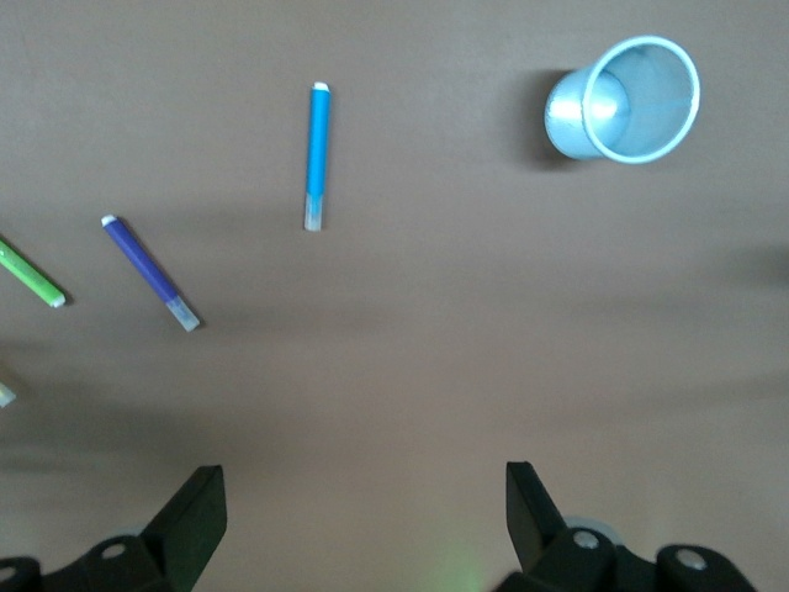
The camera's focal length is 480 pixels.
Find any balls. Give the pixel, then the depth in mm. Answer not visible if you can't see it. not visible
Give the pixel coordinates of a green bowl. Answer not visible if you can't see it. not visible
Give a pixel on the cup, and its distance along the optical axis in mm. Answer not visible if you can't see it. (623,99), 442mm
